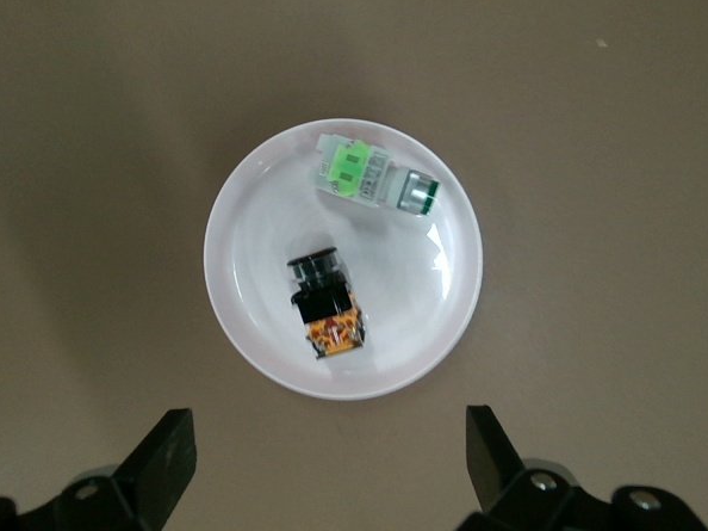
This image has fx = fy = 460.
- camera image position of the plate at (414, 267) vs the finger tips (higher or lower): Higher
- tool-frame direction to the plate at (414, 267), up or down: Up
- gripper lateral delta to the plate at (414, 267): Right 0.05 metres
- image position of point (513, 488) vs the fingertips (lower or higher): Lower
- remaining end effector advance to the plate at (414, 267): 0.15 metres
